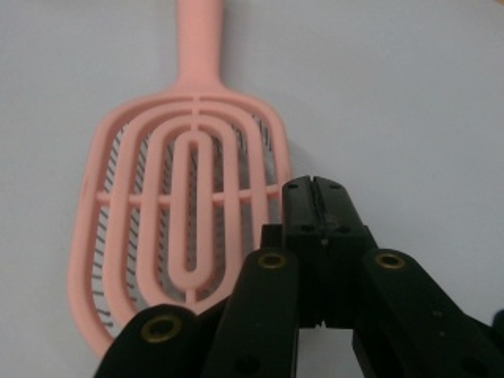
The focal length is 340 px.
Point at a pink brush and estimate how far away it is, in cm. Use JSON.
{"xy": [188, 170], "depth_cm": 12.9}
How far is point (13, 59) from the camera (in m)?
0.184
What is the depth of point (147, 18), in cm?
21.0
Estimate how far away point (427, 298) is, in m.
0.060
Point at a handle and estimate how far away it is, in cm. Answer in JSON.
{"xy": [194, 59], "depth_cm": 16.2}
